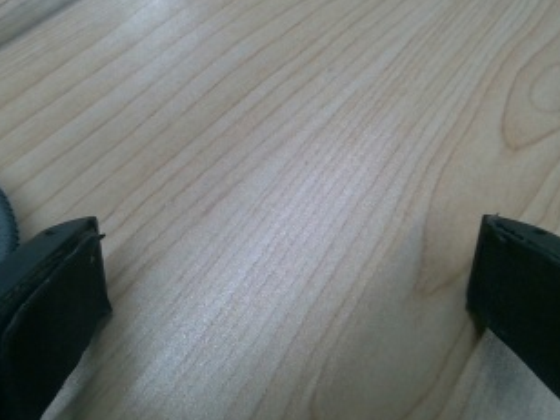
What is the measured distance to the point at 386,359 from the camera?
103 millimetres

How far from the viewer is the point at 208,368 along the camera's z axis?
0.319 feet

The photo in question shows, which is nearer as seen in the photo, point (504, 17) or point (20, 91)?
point (20, 91)

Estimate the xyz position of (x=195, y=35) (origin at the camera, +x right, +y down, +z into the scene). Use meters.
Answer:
(-0.034, -0.069, 0.153)

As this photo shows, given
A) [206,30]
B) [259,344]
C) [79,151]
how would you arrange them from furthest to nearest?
[206,30]
[79,151]
[259,344]

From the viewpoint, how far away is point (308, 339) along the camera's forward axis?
103 mm

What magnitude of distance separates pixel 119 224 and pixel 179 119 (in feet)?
0.141

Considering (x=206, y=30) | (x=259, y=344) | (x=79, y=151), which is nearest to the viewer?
(x=259, y=344)

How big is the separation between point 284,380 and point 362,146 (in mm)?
76

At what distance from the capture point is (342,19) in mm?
163

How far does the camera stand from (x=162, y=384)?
95 millimetres

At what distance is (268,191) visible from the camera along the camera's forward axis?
0.122 metres

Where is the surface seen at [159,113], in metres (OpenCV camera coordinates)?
(-0.042, -0.034, 0.134)

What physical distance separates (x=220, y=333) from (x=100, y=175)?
0.207 ft

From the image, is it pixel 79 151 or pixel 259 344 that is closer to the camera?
pixel 259 344

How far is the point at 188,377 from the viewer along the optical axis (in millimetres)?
96

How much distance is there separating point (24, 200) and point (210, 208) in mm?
59

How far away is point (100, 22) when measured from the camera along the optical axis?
0.154 metres

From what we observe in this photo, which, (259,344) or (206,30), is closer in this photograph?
(259,344)

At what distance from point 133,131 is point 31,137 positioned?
35mm

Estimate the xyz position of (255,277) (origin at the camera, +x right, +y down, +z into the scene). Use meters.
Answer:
(-0.007, 0.019, 0.109)

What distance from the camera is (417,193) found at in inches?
4.96

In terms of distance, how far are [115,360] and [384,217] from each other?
0.085m
